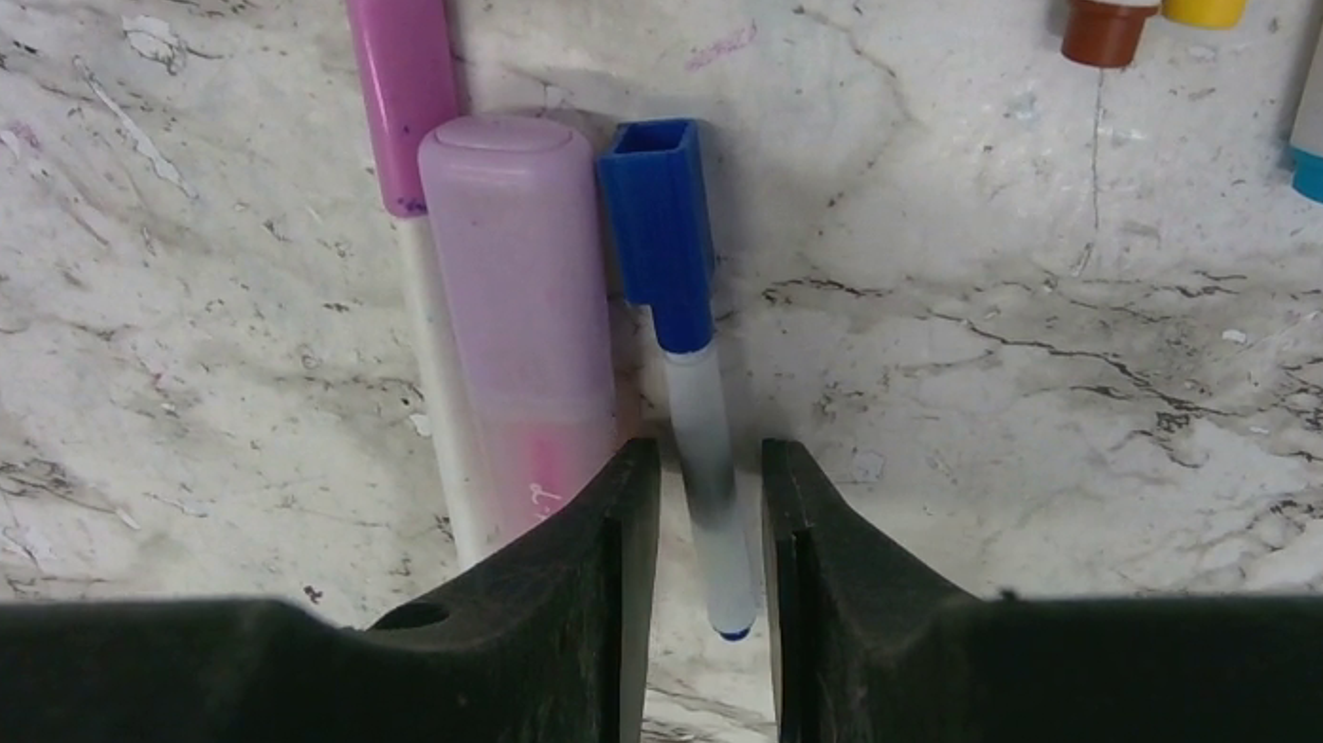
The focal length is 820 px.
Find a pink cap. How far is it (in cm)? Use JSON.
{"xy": [395, 6], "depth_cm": 10.5}
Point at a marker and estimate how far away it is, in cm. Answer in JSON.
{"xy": [652, 179], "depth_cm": 10.8}
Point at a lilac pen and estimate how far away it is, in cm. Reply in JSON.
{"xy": [507, 163], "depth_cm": 10.5}
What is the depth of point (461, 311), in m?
0.121
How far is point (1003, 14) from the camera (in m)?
0.105
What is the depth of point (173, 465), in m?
0.168
